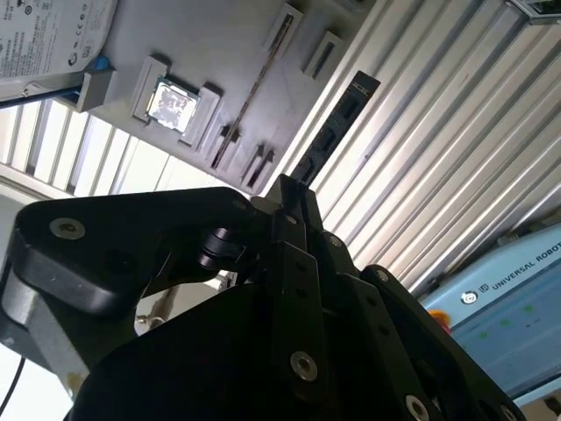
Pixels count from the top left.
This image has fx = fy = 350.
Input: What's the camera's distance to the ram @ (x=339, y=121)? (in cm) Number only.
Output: 14.2
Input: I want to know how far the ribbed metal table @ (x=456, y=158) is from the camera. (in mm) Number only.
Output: 324
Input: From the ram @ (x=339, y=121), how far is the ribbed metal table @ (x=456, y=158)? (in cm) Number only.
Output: 23.1
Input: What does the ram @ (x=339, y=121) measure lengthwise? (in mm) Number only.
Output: 52
